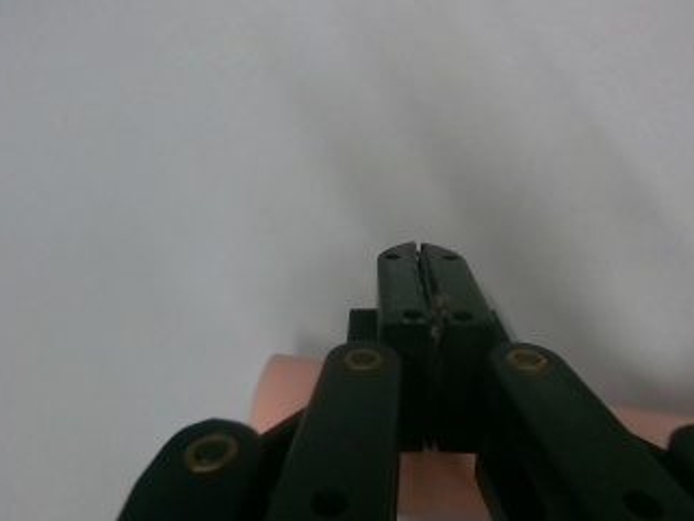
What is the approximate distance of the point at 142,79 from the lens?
0.14 metres

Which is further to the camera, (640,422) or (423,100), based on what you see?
(423,100)

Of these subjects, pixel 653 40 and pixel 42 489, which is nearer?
pixel 42 489

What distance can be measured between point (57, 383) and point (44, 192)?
0.05 metres

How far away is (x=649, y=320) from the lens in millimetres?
117

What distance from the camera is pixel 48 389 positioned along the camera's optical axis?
4.65 inches

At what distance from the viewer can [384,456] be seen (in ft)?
0.17

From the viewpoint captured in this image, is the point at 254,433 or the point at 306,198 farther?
the point at 306,198

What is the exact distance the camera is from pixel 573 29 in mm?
136

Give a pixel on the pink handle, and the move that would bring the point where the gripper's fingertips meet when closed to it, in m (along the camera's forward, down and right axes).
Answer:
(285, 396), offset (-0.019, 0.020, -0.026)

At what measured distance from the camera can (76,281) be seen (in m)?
0.12

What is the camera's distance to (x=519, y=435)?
0.06 m

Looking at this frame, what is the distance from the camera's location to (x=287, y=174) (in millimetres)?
128

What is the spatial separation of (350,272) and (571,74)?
0.283ft

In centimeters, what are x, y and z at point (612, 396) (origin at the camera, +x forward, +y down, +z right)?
(11.3, 3.4, 6.6)

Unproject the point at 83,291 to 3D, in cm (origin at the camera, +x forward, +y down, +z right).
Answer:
(12.3, 0.8, -6.7)

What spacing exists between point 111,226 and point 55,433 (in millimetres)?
52
